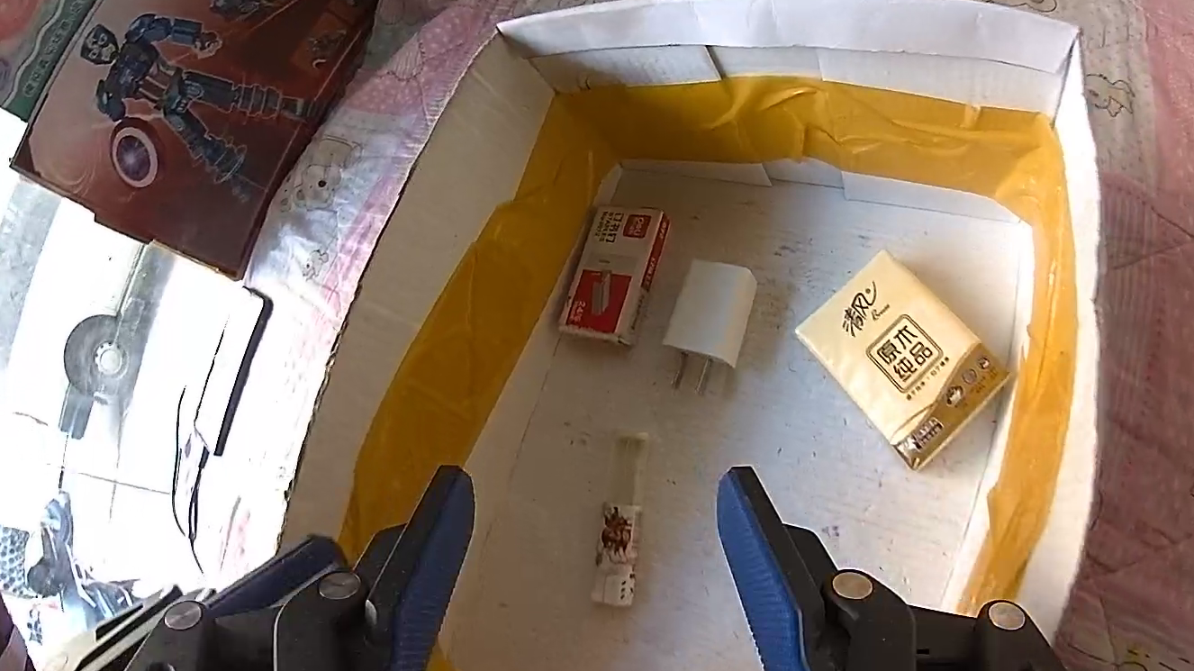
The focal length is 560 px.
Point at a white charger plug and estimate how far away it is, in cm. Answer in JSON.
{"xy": [708, 314], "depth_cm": 23.6}
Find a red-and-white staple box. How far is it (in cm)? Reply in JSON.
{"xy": [613, 278], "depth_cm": 27.1}
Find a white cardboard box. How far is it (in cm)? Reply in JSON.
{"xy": [775, 26], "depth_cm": 15.4}
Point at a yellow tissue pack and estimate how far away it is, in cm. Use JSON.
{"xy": [901, 355], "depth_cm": 18.3}
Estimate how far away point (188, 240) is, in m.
0.488
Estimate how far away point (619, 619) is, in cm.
22.9
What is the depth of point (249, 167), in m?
0.526
